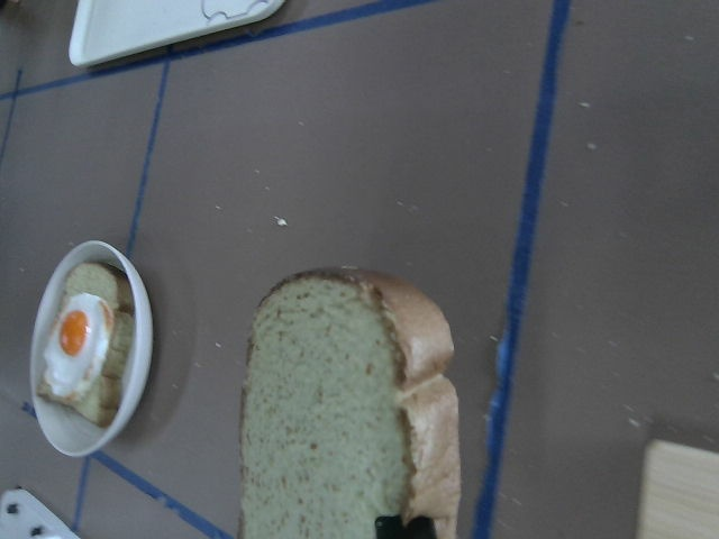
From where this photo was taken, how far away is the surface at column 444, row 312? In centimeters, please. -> About 30.8 cm
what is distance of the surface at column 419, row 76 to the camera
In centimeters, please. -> About 34.4 cm
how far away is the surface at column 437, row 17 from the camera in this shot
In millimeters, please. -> About 342 mm
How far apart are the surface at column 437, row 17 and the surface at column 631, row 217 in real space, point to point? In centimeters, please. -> About 18.4 cm
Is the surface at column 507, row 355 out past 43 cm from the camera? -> Nope
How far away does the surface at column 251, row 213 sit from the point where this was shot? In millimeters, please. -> About 422 mm
